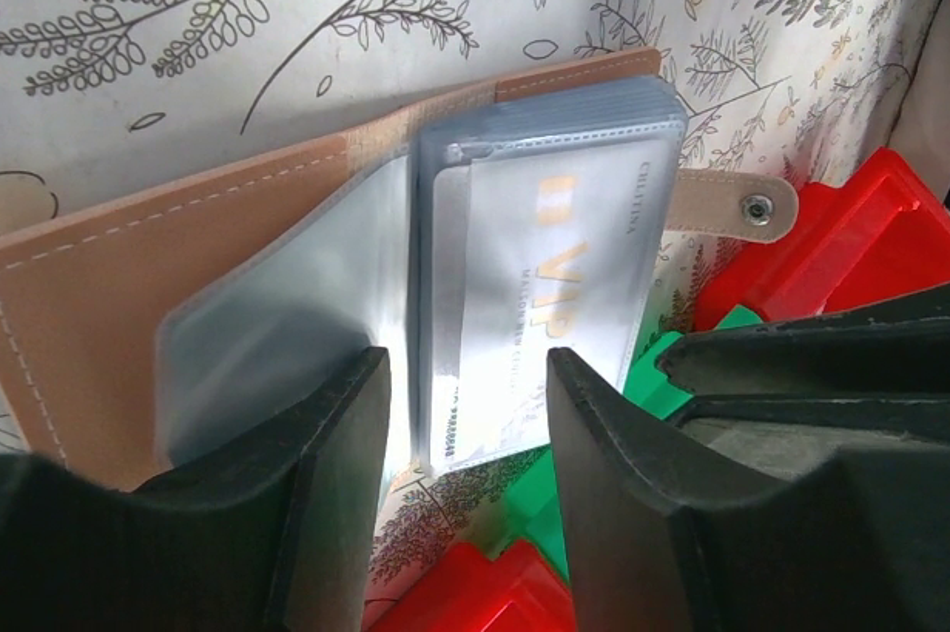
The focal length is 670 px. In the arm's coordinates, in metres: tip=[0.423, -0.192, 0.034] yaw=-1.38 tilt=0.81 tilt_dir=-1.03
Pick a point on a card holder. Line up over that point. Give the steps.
Card holder: at (70, 289)
Going straight down, the gripper lands at: (460, 345)
Error right in the image ≈ -0.066 m
Error up in the image ≈ 0.049 m
Image right, in the arm's axes = (cos(yaw), sin(yaw)) = (cos(-1.38), sin(-1.38)) = (0.190, -0.982)
Image up, in the arm's axes = (-sin(yaw), cos(yaw)) = (0.982, 0.190)
Move = error right * image right + error up * image up = -0.066 * (0.190, -0.982) + 0.049 * (0.982, 0.190) = (0.036, 0.074) m
New position = tip + move = (0.423, -0.192) + (0.036, 0.074) = (0.459, -0.118) m
Length of the move = sqrt(0.036^2 + 0.074^2) = 0.082 m
Already lined up (within 0.02 m)? 0.082 >= 0.02, so no
